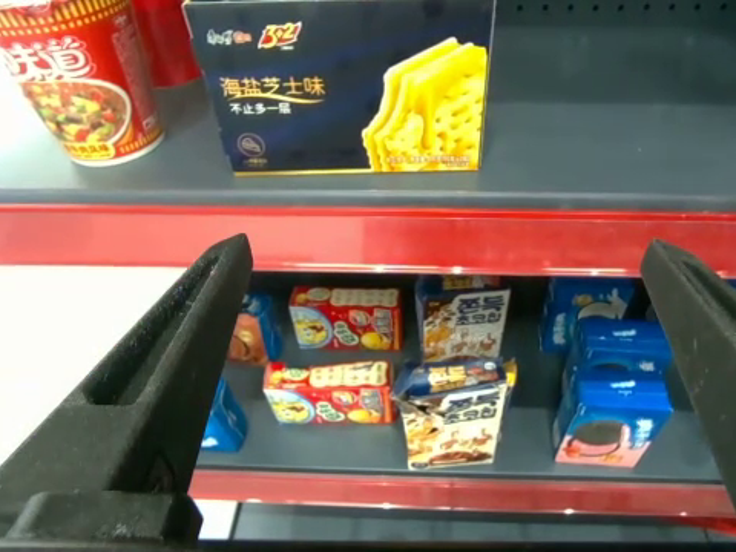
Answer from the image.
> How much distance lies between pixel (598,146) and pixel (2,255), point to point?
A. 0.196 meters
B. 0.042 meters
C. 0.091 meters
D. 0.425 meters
D
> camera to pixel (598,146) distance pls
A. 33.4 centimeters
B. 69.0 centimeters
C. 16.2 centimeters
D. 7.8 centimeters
A
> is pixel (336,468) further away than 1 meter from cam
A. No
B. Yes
A
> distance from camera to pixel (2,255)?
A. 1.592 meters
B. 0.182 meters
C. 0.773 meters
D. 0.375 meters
D
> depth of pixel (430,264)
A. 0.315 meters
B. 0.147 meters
A
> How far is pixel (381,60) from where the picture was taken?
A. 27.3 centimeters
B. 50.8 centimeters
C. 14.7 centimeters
A
